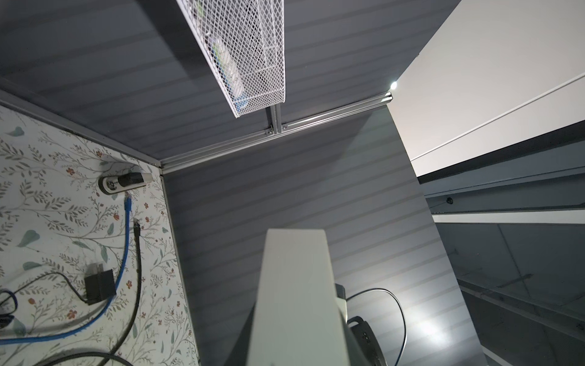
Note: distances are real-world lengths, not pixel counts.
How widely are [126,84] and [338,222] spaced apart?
0.715 m

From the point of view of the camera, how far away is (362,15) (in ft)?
1.449

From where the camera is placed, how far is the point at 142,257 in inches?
21.10

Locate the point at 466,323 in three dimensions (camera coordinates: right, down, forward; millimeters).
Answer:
(623, 471, 736)

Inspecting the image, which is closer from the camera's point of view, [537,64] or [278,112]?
[278,112]

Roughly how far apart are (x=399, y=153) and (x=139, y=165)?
92.7cm

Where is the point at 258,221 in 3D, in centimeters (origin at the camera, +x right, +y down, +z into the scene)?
(-13.0, 13.6, 78.9)

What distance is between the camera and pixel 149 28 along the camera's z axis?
342mm

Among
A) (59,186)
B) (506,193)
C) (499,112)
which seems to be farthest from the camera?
(506,193)

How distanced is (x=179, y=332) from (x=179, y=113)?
0.579 m

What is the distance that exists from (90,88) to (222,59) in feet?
1.091

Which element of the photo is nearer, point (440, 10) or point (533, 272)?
point (440, 10)

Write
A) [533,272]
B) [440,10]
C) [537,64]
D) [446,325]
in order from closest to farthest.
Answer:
[440,10] → [446,325] → [537,64] → [533,272]

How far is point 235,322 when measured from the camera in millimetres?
76

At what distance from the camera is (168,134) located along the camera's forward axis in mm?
643

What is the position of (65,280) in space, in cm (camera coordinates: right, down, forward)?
(-38.7, 15.5, 35.4)

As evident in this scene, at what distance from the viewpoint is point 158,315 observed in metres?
0.537

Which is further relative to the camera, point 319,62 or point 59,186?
point 319,62

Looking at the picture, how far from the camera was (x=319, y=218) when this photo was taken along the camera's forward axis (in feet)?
2.601

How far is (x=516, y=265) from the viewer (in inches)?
97.12

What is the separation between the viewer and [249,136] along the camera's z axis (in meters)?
0.817

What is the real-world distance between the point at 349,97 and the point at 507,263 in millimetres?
3273

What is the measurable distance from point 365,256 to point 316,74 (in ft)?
2.005
